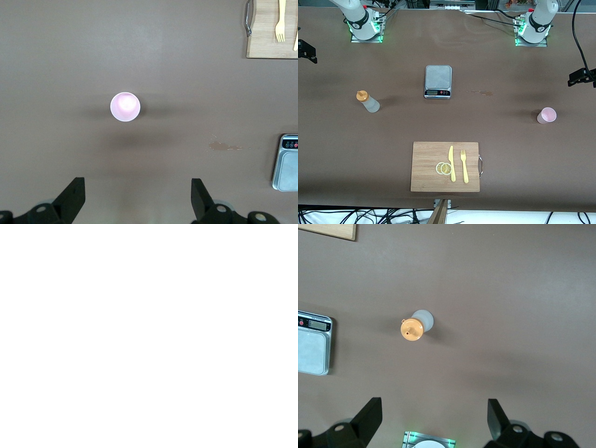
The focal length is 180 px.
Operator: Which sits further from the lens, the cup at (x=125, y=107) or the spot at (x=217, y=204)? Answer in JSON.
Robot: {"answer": "cup at (x=125, y=107)"}
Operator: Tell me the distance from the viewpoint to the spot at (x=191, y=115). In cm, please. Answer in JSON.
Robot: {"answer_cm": 56.3}
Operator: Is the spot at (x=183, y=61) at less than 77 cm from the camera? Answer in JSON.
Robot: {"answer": true}
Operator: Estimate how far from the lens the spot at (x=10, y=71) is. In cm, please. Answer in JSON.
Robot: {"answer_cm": 50.2}
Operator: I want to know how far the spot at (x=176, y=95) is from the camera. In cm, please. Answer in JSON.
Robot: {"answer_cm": 54.7}
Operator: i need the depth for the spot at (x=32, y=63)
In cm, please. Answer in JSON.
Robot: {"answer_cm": 50.1}
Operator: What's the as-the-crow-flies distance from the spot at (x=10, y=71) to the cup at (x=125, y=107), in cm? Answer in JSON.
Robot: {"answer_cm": 33.6}
